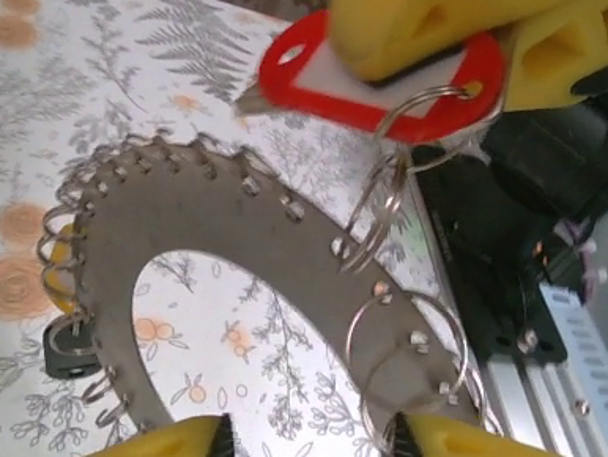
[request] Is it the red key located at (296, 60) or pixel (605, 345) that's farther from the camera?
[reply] pixel (605, 345)
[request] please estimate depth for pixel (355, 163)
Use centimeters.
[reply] 47.2
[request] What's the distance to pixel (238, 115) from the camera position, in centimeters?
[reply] 45.5
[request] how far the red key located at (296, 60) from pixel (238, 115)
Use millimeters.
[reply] 353
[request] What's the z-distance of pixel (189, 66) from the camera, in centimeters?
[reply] 47.5
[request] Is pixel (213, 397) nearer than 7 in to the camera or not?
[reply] no
